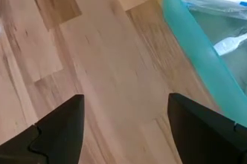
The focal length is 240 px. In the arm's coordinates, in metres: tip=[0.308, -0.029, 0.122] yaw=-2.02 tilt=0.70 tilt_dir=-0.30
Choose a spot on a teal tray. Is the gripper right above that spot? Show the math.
Teal tray: at (212, 72)
Where the gripper would land: (134, 124)
Gap right in the image ≈ 0.067 m
Gap up in the image ≈ 0.039 m
Image right, in the arm's axes = (cos(yaw), sin(yaw)) = (cos(-2.02), sin(-2.02)) = (-0.434, -0.901)
Image up, in the arm's axes = (-sin(yaw), cos(yaw)) = (0.901, -0.434)
Move = gap right × image right + gap up × image up = 0.067 × (-0.434, -0.901) + 0.039 × (0.901, -0.434) = (0.006, -0.077) m
New position = tip + move = (0.308, -0.029) + (0.006, -0.077) = (0.314, -0.106) m
Length of the move = √(0.006² + (-0.077)²) = 0.077 m
Lined up (within 0.02 m)? 0.077 ≥ 0.02, so no
